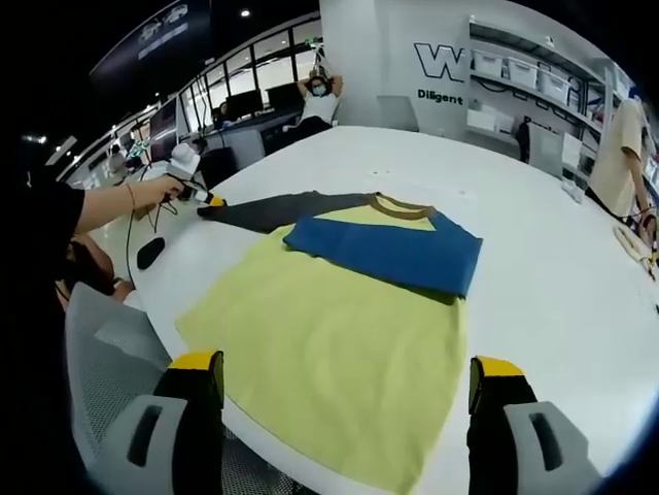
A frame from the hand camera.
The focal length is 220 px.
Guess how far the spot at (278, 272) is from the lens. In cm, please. 30.9 cm
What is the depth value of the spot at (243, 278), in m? 0.306 m
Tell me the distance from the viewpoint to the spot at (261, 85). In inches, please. 114.6 in
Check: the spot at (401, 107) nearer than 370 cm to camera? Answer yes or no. Yes
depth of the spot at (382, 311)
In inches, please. 9.9 in
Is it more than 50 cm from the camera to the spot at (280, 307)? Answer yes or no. No
